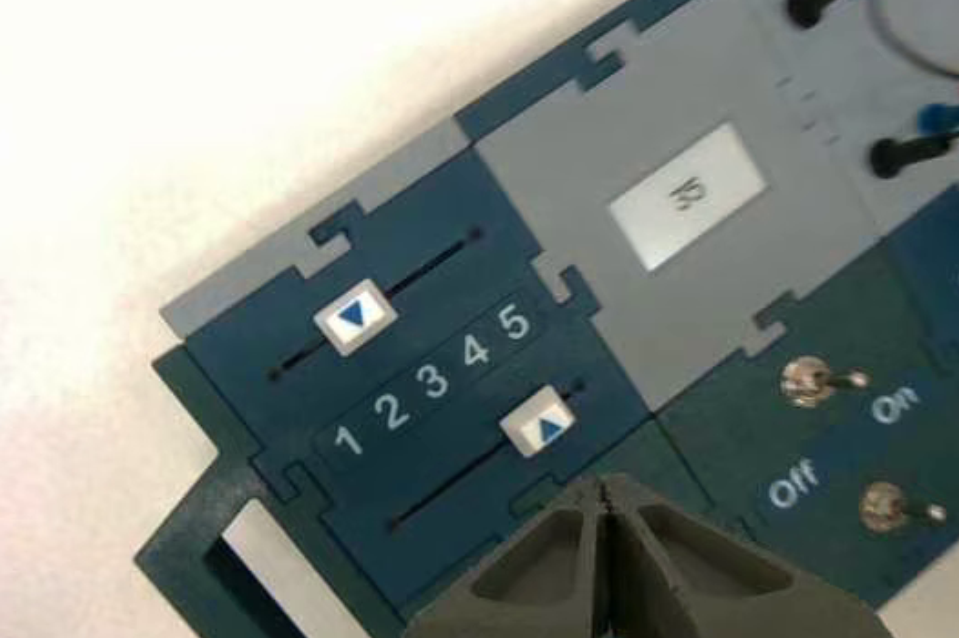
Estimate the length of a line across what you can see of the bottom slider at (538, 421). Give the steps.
Actual span ≈ 2.0 cm
Endpoints: (511, 442), (564, 402)
Span in the image = √((564 - 511)² + (442 - 402)²) = 66 px
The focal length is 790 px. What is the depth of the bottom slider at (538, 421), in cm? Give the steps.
Distance from the camera = focal length · actual span / span in the image = 790 · 2.0 / 66 = 23.9 cm
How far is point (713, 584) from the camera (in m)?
0.091
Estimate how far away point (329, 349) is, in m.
0.229
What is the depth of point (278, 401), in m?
0.226
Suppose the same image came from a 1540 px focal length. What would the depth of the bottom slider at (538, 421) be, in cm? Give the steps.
Distance from the camera = focal length · actual span / span in the image = 1540 · 2.0 / 66 = 46.7 cm
